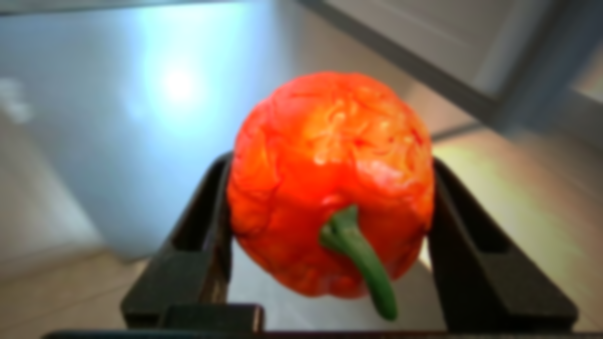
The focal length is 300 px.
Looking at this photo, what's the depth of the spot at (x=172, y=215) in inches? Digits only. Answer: 36.7
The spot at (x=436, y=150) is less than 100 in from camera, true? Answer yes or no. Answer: Yes
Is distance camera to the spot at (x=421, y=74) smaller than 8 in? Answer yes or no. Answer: No
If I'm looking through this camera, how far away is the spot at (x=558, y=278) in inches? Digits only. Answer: 42.1
